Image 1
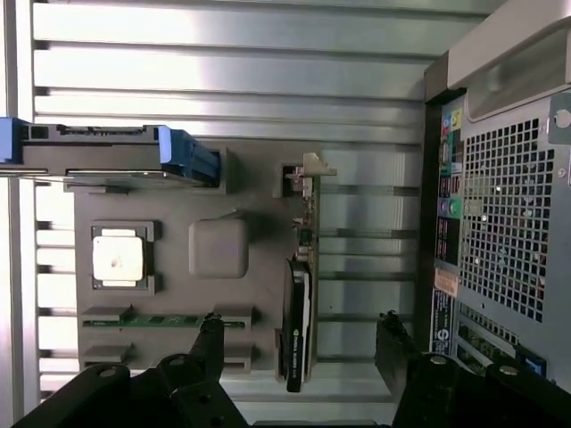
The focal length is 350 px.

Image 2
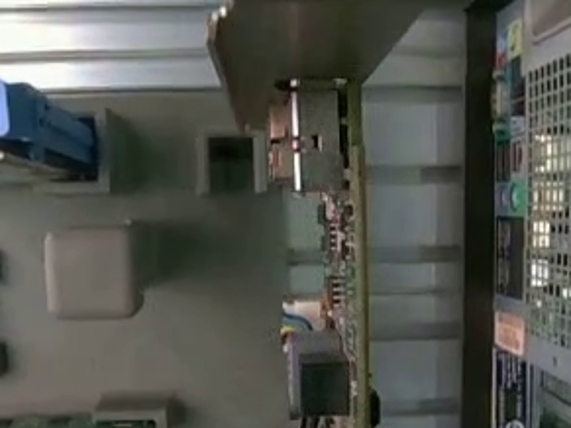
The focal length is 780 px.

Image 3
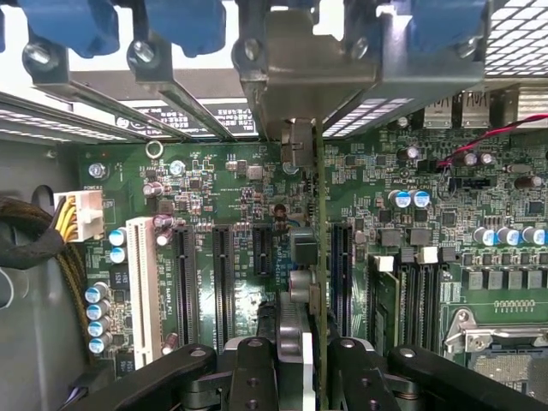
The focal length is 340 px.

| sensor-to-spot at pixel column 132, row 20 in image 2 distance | 38.7 centimeters |
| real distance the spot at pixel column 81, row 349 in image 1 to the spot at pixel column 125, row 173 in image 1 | 23.7 centimeters |
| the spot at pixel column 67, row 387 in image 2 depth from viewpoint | 37.8 centimeters |
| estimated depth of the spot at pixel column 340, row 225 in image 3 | 16.9 centimeters |
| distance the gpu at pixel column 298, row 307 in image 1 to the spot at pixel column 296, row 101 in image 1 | 18.1 centimeters |
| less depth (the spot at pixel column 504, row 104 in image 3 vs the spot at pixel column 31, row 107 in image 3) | The spot at pixel column 31, row 107 in image 3 |
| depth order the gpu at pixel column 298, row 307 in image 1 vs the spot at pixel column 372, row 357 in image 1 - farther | The spot at pixel column 372, row 357 in image 1 |
